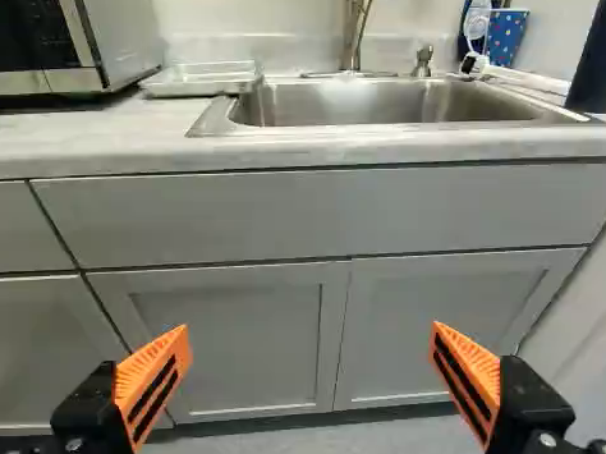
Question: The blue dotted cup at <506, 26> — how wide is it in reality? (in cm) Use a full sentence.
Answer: The estimated width of the blue dotted cup at <506, 26> is 7.8 centimeters.

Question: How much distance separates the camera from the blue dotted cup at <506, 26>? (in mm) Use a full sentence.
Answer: Along the camera's viewing axis, the blue dotted cup at <506, 26> is 700 millimeters out.

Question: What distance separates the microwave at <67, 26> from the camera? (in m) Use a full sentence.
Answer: The distance between the lens and the microwave at <67, 26> is 0.452 meters.

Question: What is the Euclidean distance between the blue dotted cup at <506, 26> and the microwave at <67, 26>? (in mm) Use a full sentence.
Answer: Going straight from the blue dotted cup at <506, 26> to the microwave at <67, 26> covers 889 millimeters.

